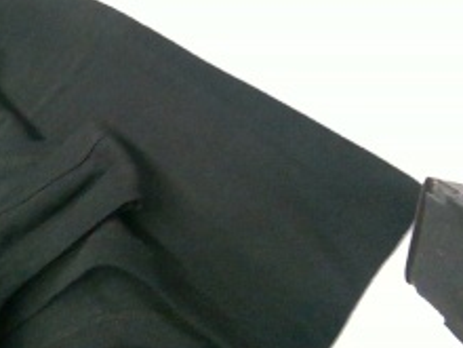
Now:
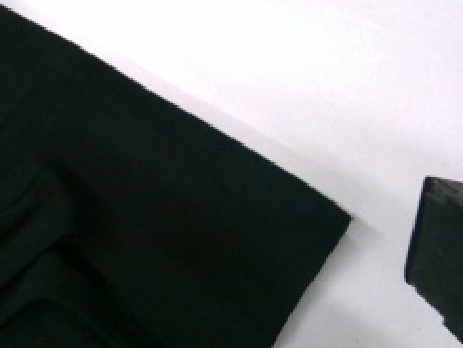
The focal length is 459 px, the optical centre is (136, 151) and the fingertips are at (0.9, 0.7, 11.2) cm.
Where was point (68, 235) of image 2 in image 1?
[131, 201]
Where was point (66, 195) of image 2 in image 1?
[128, 161]
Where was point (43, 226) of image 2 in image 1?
[104, 193]
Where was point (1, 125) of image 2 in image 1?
[54, 94]
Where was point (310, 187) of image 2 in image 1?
[386, 162]
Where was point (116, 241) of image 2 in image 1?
[178, 211]
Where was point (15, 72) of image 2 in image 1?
[68, 43]
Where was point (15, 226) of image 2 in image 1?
[76, 192]
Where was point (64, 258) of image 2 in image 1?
[126, 225]
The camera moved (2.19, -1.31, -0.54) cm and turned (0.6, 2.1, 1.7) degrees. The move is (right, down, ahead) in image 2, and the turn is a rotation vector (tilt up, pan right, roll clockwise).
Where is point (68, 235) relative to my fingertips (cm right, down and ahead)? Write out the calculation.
Match in image 1: (131, 201)
Lens distortion: small
Corrected for the turn = (131, 201) rotated by (-0.6, -2.1, -1.7) degrees = (116, 206)
Parallax in x = 116 - 68 = 48 px
Pixels from centre = 116 - 136 = -20 px
Depth = (focal length · move right - pixels from centre · move ahead) / parallax = (459 · 2.19 - (-20) · (-0.54)) / 48 = (1005.21 - 10.8) / 48 = 994.41 / 48 = 20.7 cm
Right of the camera = (x - centre x) · depth / focal length = (68 - 136) · 20.7 / 459 = -3.1 cm
Down from the camera = (y - centre y) · depth / focal length = (235 - 151) · 20.7 / 459 = 3.8 cm
From the fingertips = (right, down, depth) - fingertips = (-3.1, 3.8, 20.7) - (0.9, 0.7, 11.2) = (-4.0, 3.1, 9.5) cm
Between the fingers? no
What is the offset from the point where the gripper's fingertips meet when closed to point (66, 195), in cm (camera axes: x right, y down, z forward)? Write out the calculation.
Match in image 1: (128, 161)
Lens distortion: small
Corrected for the turn = (128, 161) rotated by (-0.6, -2.1, -1.7) degrees = (112, 166)
Parallax in x = 112 - 66 = 46 px
Pixels from centre = 112 - 136 = -24 px
Depth = (focal length · move right - pixels from centre · move ahead) / parallax = (459 · 2.19 - (-24) · (-0.54)) / 46 = (1005.21 - 12.96) / 46 = 992.25 / 46 = 21.6 cm
Right of the camera = (x - centre x) · depth / focal length = (66 - 136) · 21.6 / 459 = -3.3 cm
Down from the camera = (y - centre y) · depth / focal length = (195 - 151) · 21.6 / 459 = 2.1 cm
From the fingertips = (right, down, depth) - fingertips = (-3.3, 2.1, 21.6) - (0.9, 0.7, 11.2) = (-4.2, 1.4, 10.4) cm
Between the fingers? no
